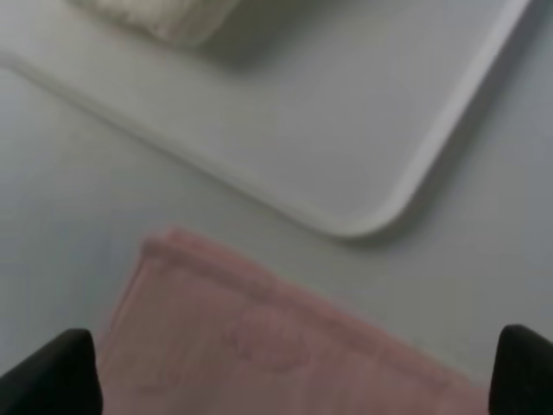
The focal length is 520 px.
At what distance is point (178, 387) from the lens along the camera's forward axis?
275 millimetres

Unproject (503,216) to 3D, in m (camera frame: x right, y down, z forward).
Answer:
(0.114, 0.002, 0.263)

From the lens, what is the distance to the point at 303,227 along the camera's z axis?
270mm

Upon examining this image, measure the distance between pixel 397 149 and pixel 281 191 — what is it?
0.063 meters

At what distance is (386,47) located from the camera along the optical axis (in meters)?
0.267

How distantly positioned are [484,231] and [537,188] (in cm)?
3.3

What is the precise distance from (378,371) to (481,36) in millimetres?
177

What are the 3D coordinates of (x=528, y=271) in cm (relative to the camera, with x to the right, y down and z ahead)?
(12.6, 3.0, 26.2)

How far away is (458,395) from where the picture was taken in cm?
26.5

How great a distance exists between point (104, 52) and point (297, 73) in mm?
103

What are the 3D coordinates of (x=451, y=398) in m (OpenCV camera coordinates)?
(0.089, 0.094, 0.265)

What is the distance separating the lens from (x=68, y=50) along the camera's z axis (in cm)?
27.8

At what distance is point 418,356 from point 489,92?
13.8 centimetres

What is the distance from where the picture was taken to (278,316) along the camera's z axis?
0.901 feet

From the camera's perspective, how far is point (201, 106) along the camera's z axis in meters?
0.274

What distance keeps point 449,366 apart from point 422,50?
16.0cm

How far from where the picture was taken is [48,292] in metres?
0.281

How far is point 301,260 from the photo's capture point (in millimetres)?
270
